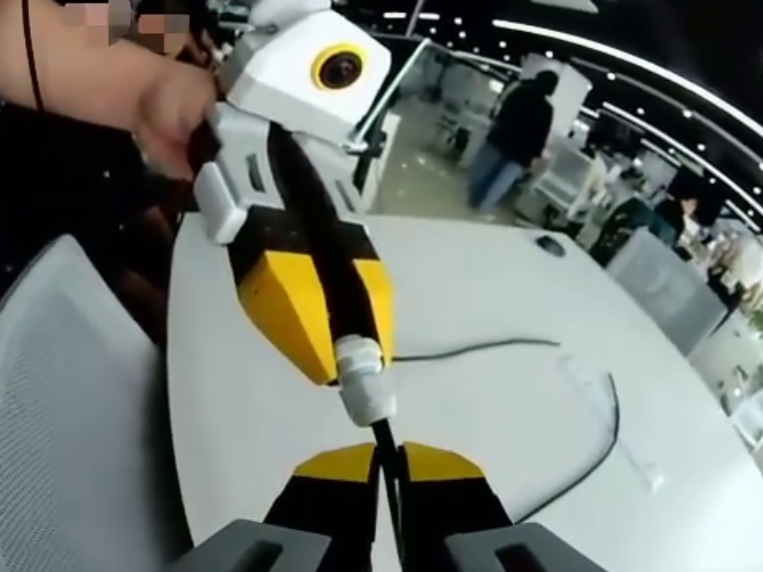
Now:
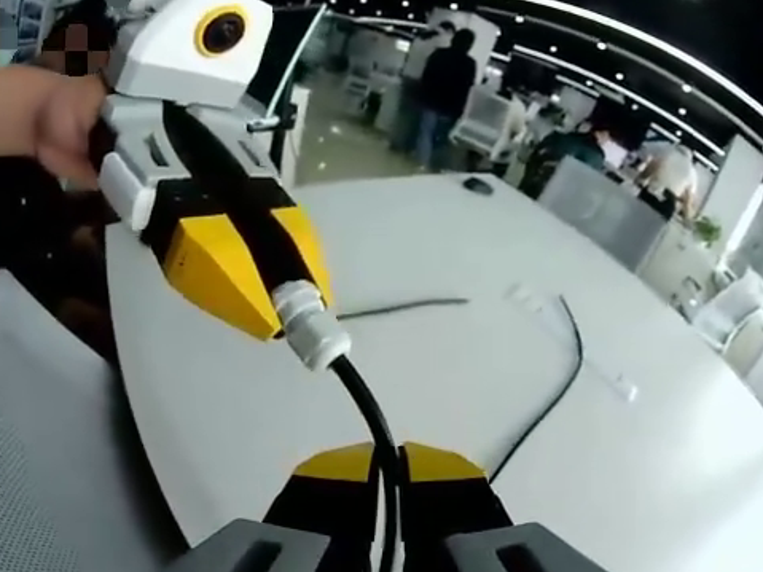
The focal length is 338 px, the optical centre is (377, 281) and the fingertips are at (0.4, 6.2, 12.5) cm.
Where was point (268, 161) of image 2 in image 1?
[358, 203]
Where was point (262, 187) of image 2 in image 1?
[349, 233]
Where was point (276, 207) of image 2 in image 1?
[359, 258]
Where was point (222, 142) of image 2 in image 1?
[320, 178]
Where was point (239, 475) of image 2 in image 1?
[260, 499]
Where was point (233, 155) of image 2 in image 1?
[328, 193]
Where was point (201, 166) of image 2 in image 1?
[296, 199]
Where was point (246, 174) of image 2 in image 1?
[336, 216]
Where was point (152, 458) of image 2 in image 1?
[176, 452]
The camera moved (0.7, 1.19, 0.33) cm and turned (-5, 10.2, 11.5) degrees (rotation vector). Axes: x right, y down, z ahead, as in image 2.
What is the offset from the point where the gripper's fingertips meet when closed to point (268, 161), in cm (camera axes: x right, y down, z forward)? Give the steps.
Same point in image 1: (358, 203)
Lens distortion: too large to triangulate
Depth by eye ≈ 16.1 cm
Right of the camera ≈ -5.6 cm
Down from the camera ≈ -6.2 cm
From the fingertips = (right, down, depth) - fingertips = (-5.6, -6.2, 16.1) - (0.4, 6.2, 12.5) = (-6.0, -12.4, 3.6) cm
Is that point where the fingertips would close? no
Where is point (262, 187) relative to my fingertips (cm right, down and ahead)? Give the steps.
Same point in image 1: (349, 233)
Lens distortion: too large to triangulate
Depth by eye ≈ 14.0 cm
Right of the camera ≈ -5.1 cm
Down from the camera ≈ -4.2 cm
From the fingertips = (right, down, depth) - fingertips = (-5.1, -4.2, 14.0) - (0.4, 6.2, 12.5) = (-5.5, -10.4, 1.5) cm
Is that point where the fingertips would close? no
